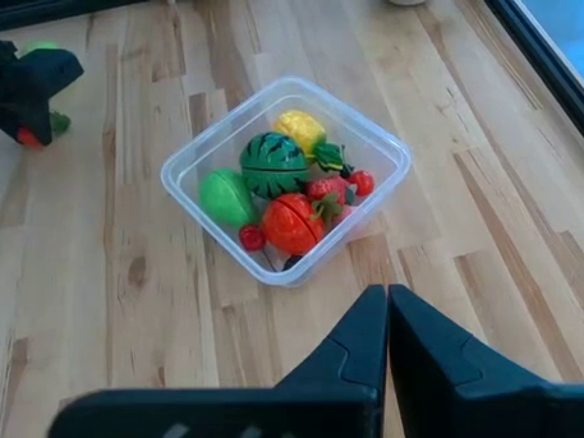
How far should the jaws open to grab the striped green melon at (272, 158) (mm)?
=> 59 mm
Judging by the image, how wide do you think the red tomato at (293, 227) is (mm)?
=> 51 mm
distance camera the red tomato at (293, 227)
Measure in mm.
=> 350 mm
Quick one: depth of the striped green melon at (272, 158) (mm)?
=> 365 mm
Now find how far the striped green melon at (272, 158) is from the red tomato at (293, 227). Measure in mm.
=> 65 mm
